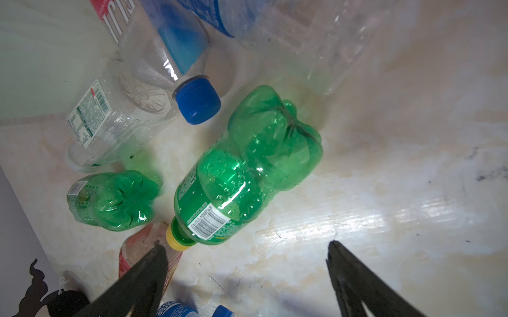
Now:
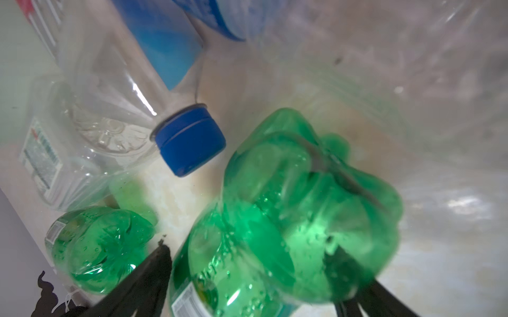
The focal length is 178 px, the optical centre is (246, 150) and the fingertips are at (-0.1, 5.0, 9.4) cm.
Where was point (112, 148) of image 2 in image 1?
[144, 107]
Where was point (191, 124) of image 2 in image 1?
[199, 86]
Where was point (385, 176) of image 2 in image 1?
[315, 125]
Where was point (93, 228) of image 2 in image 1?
[113, 178]
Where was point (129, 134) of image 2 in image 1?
[152, 101]
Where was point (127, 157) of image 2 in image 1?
[153, 115]
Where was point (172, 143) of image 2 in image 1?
[187, 96]
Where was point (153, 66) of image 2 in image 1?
[178, 50]
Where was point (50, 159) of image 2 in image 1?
[102, 109]
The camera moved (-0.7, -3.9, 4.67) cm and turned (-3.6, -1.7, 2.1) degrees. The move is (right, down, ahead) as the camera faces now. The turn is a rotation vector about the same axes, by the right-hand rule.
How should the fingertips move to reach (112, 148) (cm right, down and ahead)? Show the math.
Match in image 1: (144, 107)
Lens distortion: small
Without the rotation = (144, 107) rotated by (3.6, 1.7, -2.1) degrees = (148, 99)
Disparity in y = 99 − 148 = -49 px
Pixels from centre = 99 − 150 = -51 px
Depth = (focal length × move down − pixels from centre × move ahead) ÷ disparity = (178 × (-3.9) − (-51) × 4.67) ÷ (-49) = (-694.2 − (-238.17)) ÷ (-49) = -456.03 ÷ (-49) = 9.3 cm
Right of the camera = (x − centre x) × depth ÷ focal length = (112 − 246) × 9.3 ÷ 178 = -7.0 cm
Down from the camera = (y − centre y) × depth ÷ focal length = (148 − 150) × 9.3 ÷ 178 = -0.1 cm
From the fingertips = (right, down, depth) − fingertips = (-7.0, -0.1, 9.3) − (-0.1, 5.0, 9.4) = (-6.9, -5.1, -0.1) cm
Between the fingers? no
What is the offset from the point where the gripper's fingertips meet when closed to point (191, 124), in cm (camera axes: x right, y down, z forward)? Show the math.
Match in image 1: (199, 86)
Lens distortion: small, but non-square pixels can throw off triangulation
Depth ≈ 7.9 cm
Right of the camera = (x − centre x) × depth ÷ focal length = (191 − 246) × 7.9 ÷ 178 = -2.4 cm
Down from the camera = (y − centre y) × depth ÷ focal length = (124 − 150) × 7.9 ÷ 178 = -1.2 cm
From the fingertips = (right, down, depth) − fingertips = (-2.4, -1.2, 7.9) − (-0.1, 5.0, 9.4) = (-2.3, -6.2, -1.5) cm
Between the fingers? no
